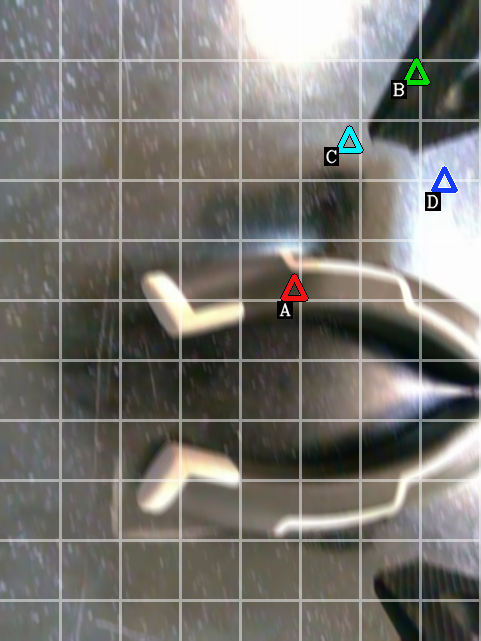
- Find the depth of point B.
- 0.077 metres
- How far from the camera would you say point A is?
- 0.085 metres
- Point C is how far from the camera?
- 0.111 metres
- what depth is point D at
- 0.118 metres
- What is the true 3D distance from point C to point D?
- 0.029 metres
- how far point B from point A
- 0.041 metres
